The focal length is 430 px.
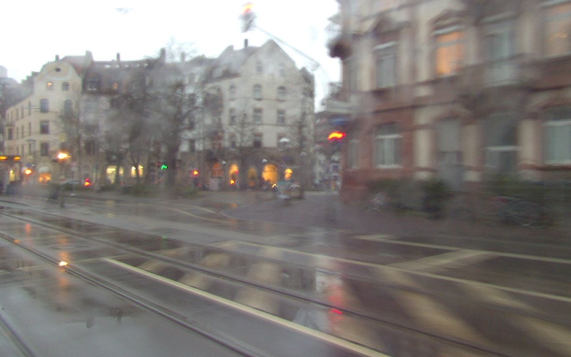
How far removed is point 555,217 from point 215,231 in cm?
913

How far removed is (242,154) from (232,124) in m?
9.18

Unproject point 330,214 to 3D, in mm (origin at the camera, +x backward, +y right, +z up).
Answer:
(-15511, 1595, -1260)

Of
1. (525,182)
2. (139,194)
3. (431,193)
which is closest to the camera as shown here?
(525,182)

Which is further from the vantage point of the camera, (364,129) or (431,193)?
(364,129)

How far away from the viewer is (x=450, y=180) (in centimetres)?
1653

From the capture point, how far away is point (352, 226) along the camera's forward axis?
44.6 feet

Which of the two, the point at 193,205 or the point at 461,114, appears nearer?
the point at 461,114

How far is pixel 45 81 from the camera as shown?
67657 mm

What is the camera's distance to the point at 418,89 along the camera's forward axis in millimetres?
19722

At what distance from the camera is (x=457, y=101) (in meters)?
18.5

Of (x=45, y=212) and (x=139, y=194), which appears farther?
(x=139, y=194)

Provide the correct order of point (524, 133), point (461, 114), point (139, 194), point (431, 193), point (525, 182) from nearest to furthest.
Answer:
1. point (525, 182)
2. point (431, 193)
3. point (524, 133)
4. point (461, 114)
5. point (139, 194)

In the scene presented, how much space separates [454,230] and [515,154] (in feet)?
25.5

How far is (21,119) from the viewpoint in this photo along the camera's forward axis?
72838 mm

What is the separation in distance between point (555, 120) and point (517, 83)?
1.98 meters

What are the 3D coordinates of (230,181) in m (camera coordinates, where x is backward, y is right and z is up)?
(-61.71, -7.89, -0.50)

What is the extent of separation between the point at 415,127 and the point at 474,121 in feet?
8.15

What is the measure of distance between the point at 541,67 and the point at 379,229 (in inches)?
361

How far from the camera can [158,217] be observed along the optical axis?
15.8 m

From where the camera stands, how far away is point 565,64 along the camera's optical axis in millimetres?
15784

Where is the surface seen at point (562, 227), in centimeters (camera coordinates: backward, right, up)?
(-1187, 727, -126)

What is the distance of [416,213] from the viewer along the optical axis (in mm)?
15453
